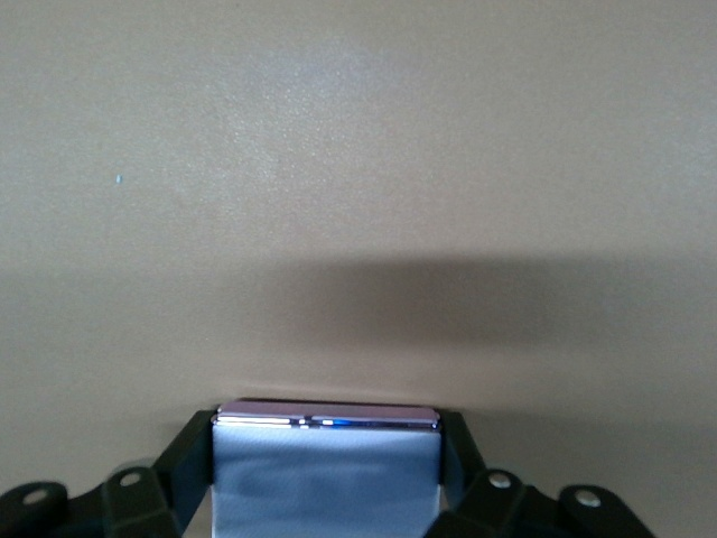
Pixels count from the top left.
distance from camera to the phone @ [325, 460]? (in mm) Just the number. 134
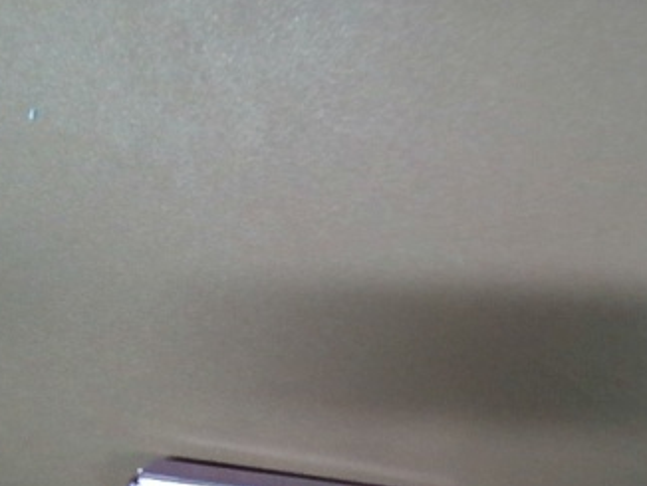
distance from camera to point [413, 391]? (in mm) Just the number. 174
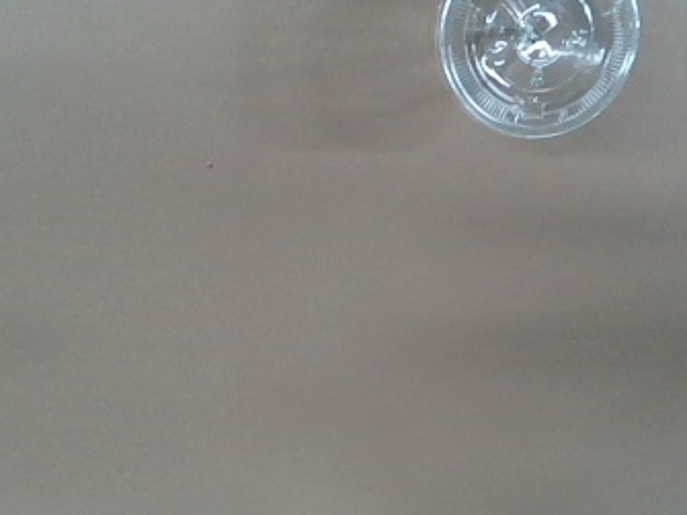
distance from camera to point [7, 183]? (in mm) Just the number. 534
